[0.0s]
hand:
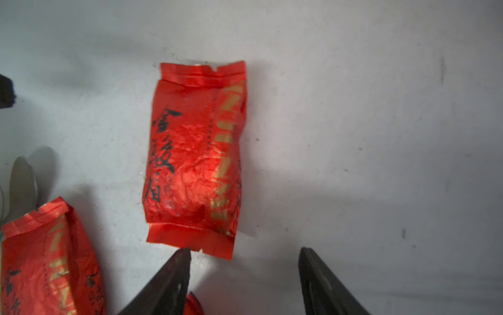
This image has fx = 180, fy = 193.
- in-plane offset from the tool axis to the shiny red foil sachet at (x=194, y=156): left by 24 mm, up by 51 mm
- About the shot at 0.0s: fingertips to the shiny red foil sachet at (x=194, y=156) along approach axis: 13 mm
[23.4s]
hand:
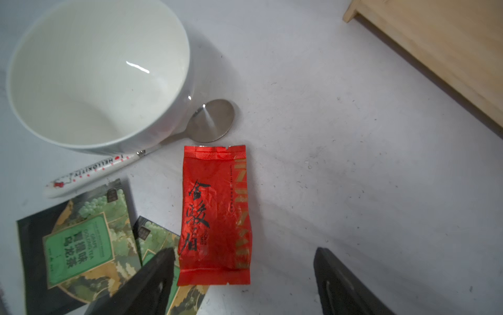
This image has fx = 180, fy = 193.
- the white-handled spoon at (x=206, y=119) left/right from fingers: left by 39 mm
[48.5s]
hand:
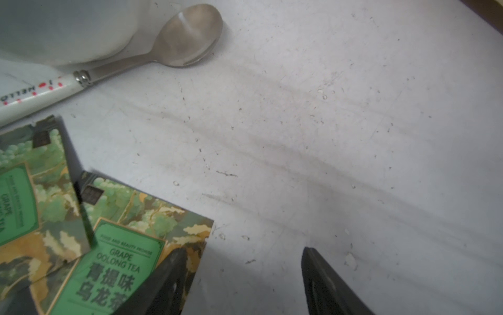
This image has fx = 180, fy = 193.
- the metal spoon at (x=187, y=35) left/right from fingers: left by 39 mm
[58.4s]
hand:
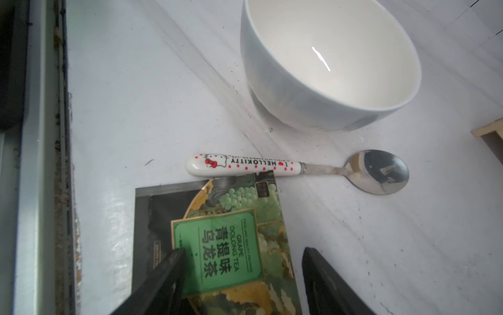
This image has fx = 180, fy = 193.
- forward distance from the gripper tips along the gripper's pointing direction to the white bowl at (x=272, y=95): 44 mm
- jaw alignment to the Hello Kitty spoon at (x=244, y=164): left by 1 mm, up by 30 mm
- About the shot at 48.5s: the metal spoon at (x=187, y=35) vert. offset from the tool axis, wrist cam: up by 104 mm
